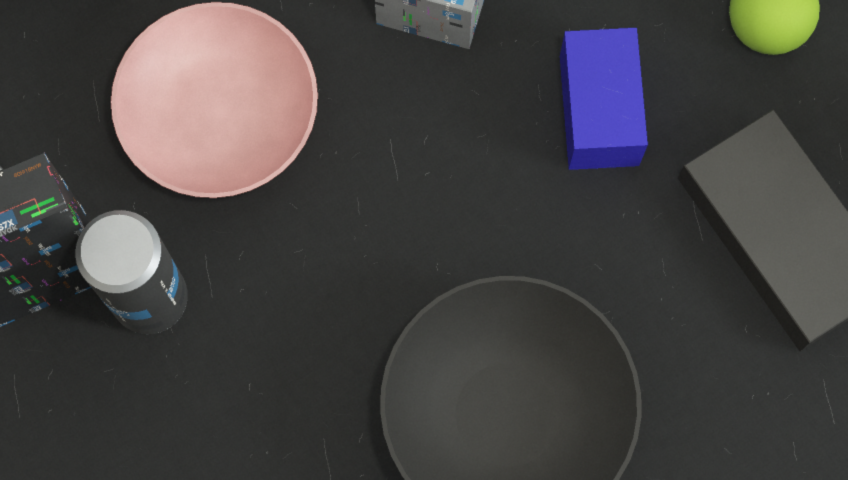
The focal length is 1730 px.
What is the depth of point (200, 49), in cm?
123.9
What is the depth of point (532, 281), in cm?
115.0
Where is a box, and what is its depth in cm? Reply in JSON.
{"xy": [777, 224], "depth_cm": 118.0}
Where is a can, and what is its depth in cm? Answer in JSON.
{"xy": [132, 271], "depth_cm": 106.8}
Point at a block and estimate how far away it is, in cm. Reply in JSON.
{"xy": [603, 98], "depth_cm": 118.7}
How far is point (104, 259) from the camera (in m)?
1.069
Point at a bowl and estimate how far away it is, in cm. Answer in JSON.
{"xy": [214, 99], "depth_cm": 123.3}
